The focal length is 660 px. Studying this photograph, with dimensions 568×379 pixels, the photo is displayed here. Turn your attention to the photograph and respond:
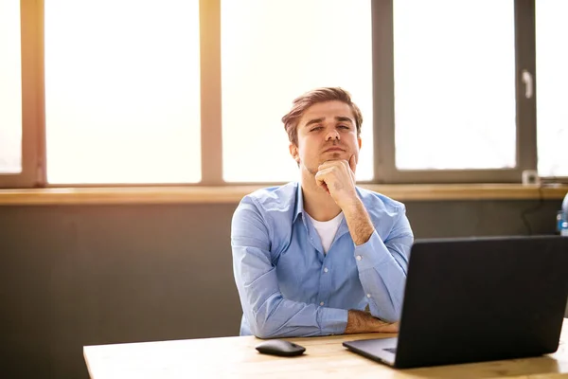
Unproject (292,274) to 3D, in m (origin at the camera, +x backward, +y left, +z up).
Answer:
(-1.98, -0.02, -0.26)

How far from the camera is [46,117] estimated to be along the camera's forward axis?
281cm

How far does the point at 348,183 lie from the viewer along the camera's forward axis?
199 centimetres

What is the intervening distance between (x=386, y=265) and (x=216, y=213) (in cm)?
124

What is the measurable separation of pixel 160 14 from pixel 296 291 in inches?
60.7

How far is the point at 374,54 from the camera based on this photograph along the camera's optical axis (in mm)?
3199

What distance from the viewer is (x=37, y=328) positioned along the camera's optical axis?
2682 millimetres

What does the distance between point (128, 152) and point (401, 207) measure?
1.34m

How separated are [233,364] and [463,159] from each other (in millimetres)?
2357

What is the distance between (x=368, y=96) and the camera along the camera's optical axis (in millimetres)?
3229

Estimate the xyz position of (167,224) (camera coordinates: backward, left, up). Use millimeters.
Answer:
(-2814, 500, -148)

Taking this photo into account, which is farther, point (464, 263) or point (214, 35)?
point (214, 35)

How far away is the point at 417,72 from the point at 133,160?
4.81ft

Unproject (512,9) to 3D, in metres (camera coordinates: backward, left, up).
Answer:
(-3.39, -1.18, 0.93)

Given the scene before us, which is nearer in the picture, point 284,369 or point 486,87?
point 284,369

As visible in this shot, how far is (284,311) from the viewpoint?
66.5 inches

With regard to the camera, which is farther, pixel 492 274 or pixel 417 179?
pixel 417 179

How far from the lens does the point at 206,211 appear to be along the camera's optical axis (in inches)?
112

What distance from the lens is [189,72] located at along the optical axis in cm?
295

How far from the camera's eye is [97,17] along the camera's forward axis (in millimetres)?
2850

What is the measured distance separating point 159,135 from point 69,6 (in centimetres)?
67
